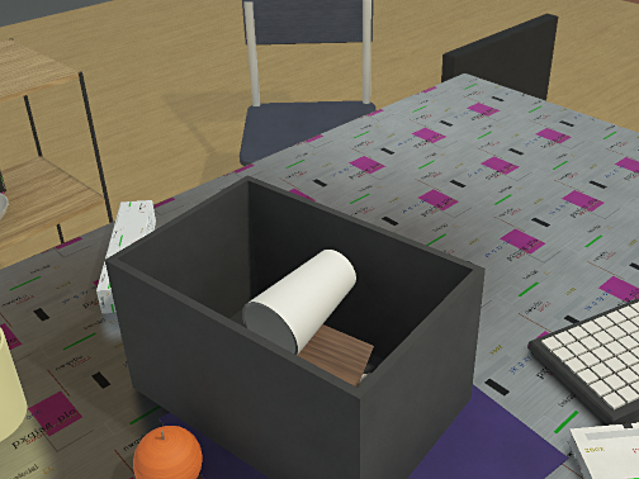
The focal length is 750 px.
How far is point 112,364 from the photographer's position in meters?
0.854

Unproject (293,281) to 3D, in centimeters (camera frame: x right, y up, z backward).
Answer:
(-2.4, -4.0, -70.9)

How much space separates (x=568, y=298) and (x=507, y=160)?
35.6 centimetres

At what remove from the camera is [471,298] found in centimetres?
68.9

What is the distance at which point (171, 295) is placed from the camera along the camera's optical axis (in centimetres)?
67.4

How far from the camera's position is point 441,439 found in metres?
0.748

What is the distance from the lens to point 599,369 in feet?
2.621

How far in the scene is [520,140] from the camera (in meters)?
1.273

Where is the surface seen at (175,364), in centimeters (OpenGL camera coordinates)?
(-13.8, -11.9, -73.0)

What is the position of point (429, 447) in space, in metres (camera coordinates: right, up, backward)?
(0.106, -0.201, -0.733)

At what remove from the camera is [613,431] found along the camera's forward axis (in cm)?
73.0

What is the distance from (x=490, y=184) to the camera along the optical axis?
1.154 meters

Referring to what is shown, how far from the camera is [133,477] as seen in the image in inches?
28.62
